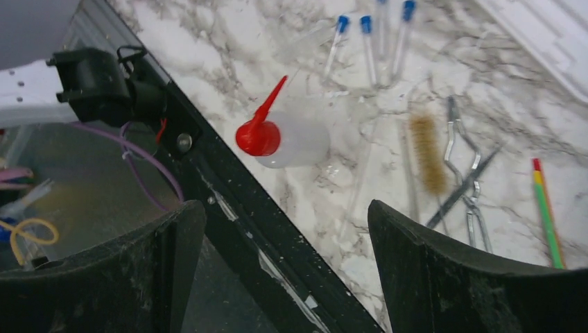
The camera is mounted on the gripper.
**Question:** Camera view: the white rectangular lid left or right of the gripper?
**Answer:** Right

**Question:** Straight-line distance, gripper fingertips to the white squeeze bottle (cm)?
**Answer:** 14.1 centimeters

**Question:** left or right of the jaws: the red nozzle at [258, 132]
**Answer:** Left

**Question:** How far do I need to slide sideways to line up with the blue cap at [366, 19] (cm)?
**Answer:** 8.8 centimeters to the right

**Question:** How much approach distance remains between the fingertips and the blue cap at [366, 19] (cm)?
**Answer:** 27.4 centimeters

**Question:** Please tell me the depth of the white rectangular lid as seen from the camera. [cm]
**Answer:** 27.6 centimeters

